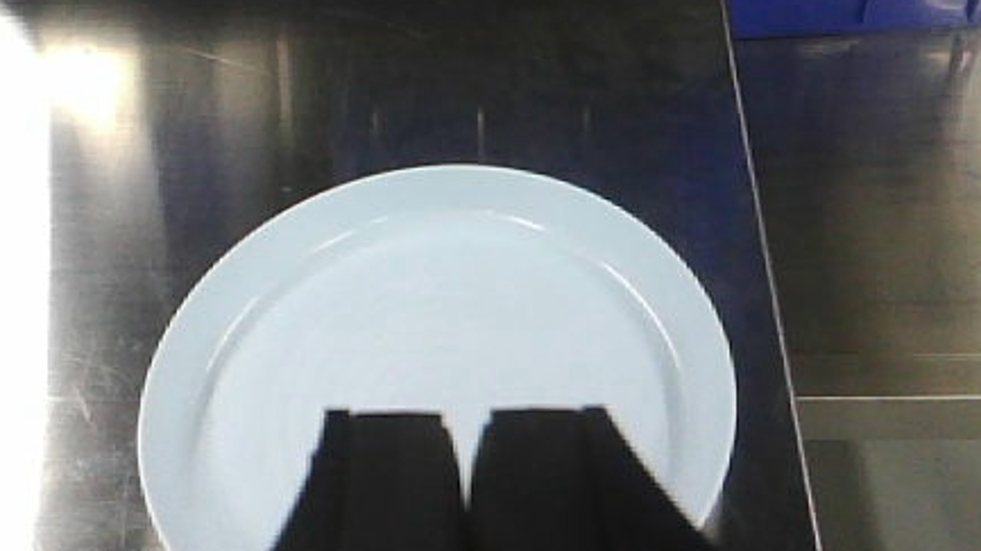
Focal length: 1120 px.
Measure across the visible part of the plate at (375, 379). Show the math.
Physical span ≈ 18.6 cm
Edges: (140, 425), (714, 315)
Span in the image = sqrt((714 - 140)^2 + (425 - 315)^2) = 584 px
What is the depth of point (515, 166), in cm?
44.3
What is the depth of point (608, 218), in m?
0.40
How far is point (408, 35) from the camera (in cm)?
50.8
